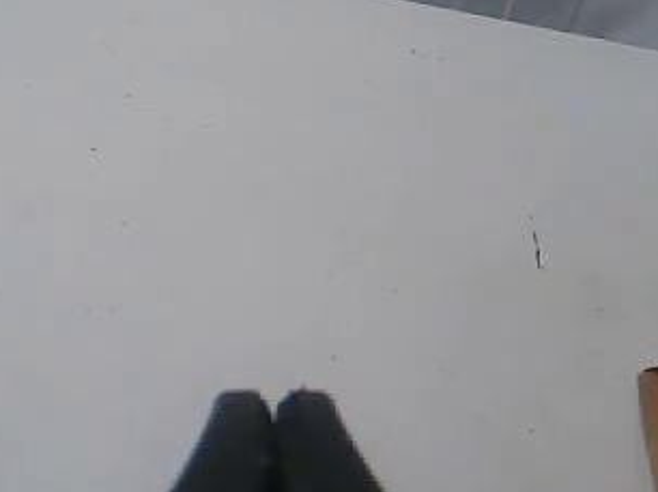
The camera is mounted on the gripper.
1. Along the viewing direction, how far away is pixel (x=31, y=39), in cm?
56.1 cm
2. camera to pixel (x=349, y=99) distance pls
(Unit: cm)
57.4 cm
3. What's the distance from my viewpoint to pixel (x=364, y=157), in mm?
527 mm
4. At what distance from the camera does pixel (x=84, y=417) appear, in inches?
14.0 in
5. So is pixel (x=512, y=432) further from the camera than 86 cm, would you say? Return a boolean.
false
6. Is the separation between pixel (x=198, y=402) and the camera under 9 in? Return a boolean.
false
